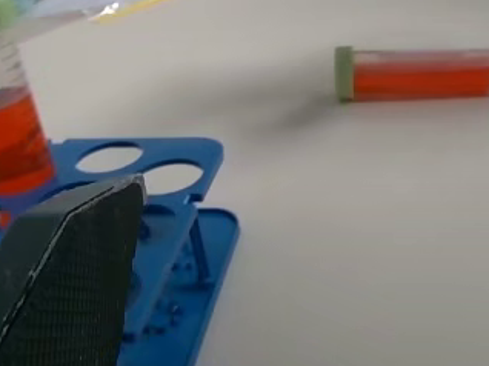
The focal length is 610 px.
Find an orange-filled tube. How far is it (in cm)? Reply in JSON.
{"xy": [366, 74], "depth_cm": 38.1}
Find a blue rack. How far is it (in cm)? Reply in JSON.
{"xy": [171, 317], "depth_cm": 21.9}
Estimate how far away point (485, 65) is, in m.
0.376
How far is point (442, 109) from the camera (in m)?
0.367
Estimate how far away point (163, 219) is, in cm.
21.0
